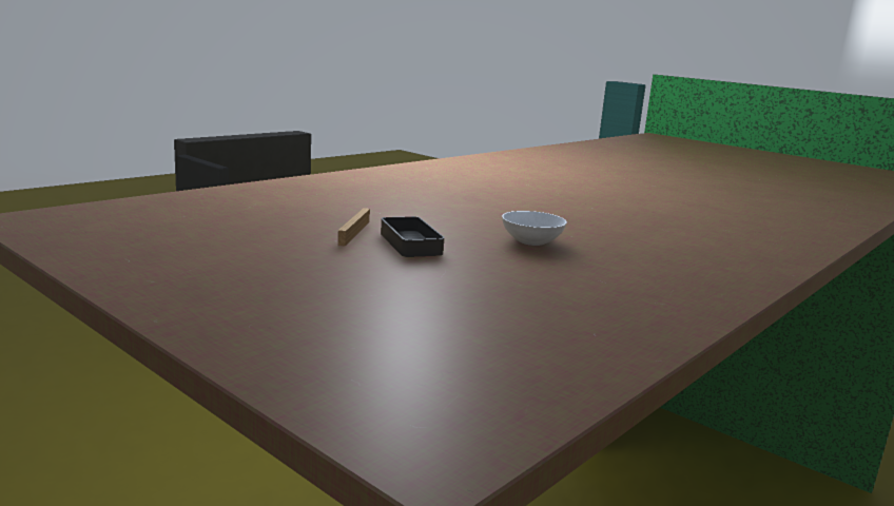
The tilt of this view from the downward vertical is 73 degrees.
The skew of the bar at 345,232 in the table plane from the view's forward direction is 7 degrees.
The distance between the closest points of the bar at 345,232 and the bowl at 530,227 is 19 cm.
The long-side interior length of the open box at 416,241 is 11 cm.
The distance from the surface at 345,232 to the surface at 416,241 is 10 cm.
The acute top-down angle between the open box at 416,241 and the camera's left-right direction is 69 degrees.
